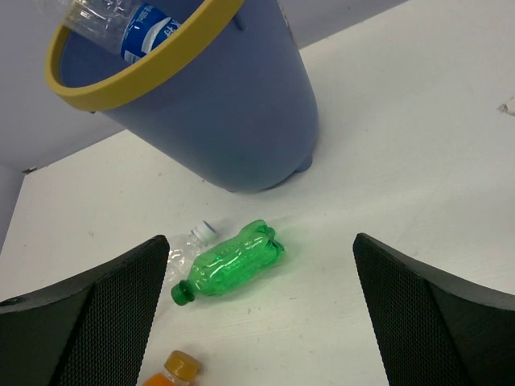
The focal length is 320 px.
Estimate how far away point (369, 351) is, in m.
0.33
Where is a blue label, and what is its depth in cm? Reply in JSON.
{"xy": [149, 28], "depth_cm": 31.7}
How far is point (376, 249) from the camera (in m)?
0.12
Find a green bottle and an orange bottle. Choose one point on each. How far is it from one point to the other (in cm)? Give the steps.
Green bottle: pixel (236, 260), depth ≈ 39.3 cm
Orange bottle: pixel (181, 369), depth ≈ 37.5 cm
Offset across the image ≈ 14.3 cm
Depth offset = 39.3 − 37.5 = 1.8 cm
Distance = √(offset across the image² + depth offset²) = √(14.3² + 1.8²) = 14.4 cm
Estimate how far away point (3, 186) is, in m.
0.82
